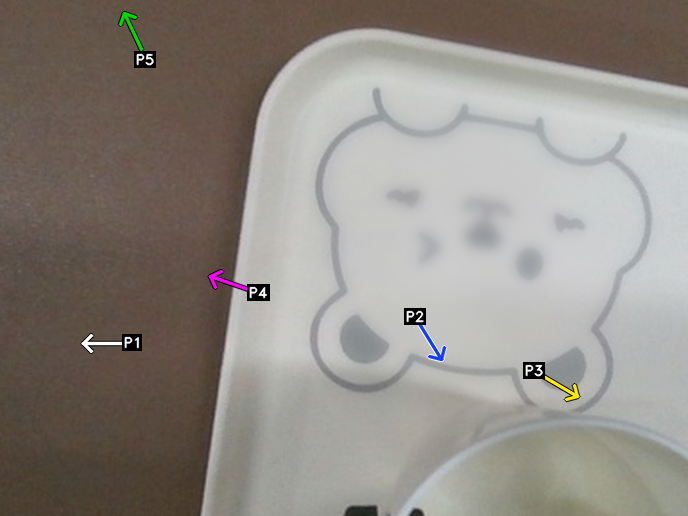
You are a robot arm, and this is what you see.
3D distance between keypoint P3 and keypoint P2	4.5 centimetres
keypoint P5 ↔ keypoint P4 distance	8.1 centimetres
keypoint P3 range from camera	20.8 centimetres
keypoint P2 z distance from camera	20.9 centimetres
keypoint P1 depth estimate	21.5 centimetres
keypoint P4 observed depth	21.5 centimetres
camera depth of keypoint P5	21.7 centimetres
